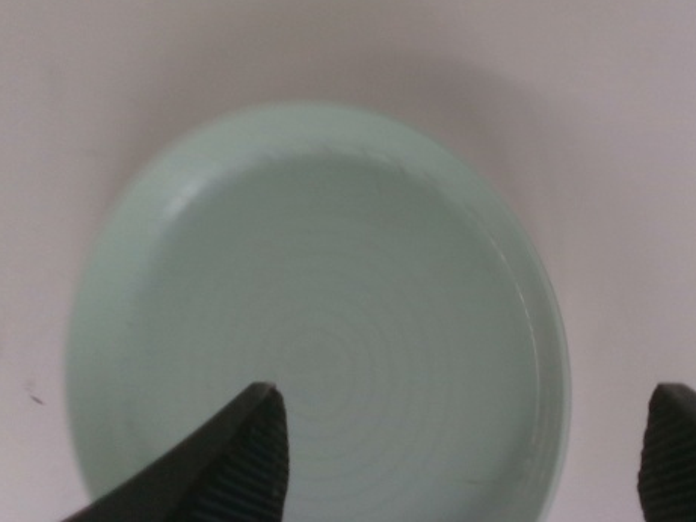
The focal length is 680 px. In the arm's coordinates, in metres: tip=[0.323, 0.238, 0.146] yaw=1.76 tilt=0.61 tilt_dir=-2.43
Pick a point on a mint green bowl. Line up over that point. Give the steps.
Mint green bowl: at (316, 311)
Where the gripper would land: (563, 400)
Gap right in the picture ≈ -0.089 m
Gap up in the picture ≈ 0.029 m
Picture right, in the arm's axes = (cos(yaw), sin(yaw)) = (cos(1.76), sin(1.76)) = (-0.188, 0.982)
Picture up, in the arm's axes = (-sin(yaw), cos(yaw)) = (-0.982, -0.188)
Move = gap right × picture right + gap up × picture up = -0.089 × (-0.188, 0.982) + 0.029 × (-0.982, -0.188) = (-0.012, -0.093) m
New position = tip + move = (0.323, 0.238) + (-0.012, -0.093) = (0.311, 0.145) m
Length of the move = √((-0.012)² + (-0.093)²) = 0.094 m
Lined up to begin with (within 0.02 m)? 0.094 ≥ 0.02, so no
